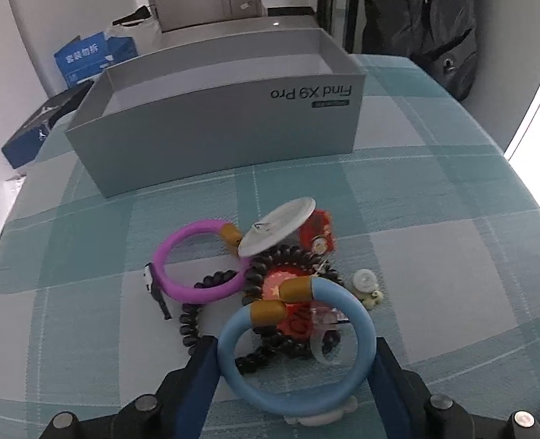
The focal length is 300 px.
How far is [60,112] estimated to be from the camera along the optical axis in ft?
2.378

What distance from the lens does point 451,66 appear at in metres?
0.356

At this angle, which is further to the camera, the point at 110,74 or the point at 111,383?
the point at 110,74

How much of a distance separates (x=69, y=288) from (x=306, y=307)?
0.144 metres

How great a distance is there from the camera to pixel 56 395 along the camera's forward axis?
112mm

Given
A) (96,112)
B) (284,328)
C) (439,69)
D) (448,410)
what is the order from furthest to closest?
1. (439,69)
2. (96,112)
3. (284,328)
4. (448,410)

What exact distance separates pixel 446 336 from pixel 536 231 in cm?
11.7

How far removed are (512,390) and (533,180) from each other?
1.634ft

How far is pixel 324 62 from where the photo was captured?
22.0 centimetres

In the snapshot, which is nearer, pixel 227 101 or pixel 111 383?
pixel 111 383

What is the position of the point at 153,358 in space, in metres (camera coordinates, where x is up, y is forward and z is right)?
(-0.064, 0.126, -0.058)

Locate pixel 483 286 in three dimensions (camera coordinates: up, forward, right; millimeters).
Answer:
(-32, 133, 118)

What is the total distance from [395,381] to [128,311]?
13.2cm

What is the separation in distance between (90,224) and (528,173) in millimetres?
615

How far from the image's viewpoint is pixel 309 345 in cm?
10.9

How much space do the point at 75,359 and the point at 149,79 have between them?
0.213 metres

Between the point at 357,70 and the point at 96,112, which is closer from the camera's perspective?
the point at 357,70

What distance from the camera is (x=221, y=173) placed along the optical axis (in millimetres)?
196

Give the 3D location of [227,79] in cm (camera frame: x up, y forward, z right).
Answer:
(12.0, 23.6, -3.7)

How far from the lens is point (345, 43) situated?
2.892ft

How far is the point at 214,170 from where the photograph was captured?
0.644 ft

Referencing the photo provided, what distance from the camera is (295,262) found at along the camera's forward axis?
0.126 meters

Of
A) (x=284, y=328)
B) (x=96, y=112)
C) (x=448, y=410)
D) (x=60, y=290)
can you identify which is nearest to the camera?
(x=448, y=410)
